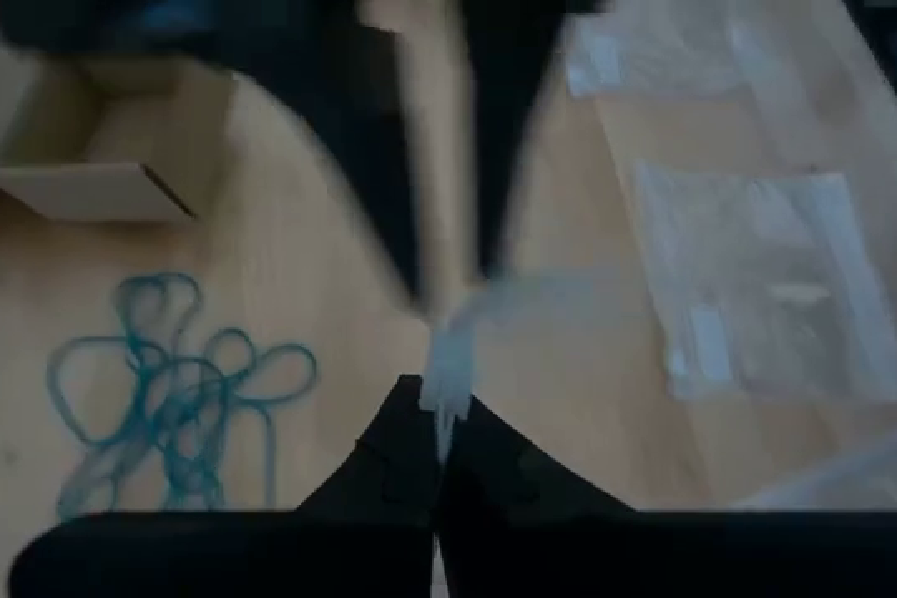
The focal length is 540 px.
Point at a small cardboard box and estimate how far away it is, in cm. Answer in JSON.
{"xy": [117, 138], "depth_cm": 36.1}
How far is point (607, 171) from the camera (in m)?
0.375
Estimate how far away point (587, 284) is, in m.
0.342
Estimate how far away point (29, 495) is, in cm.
27.8
